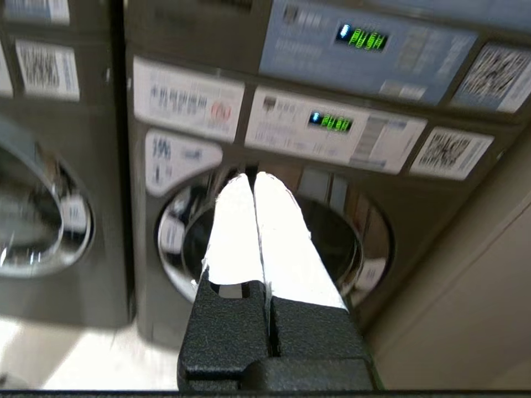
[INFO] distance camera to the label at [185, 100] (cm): 61.5
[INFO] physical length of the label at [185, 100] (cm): 18.9
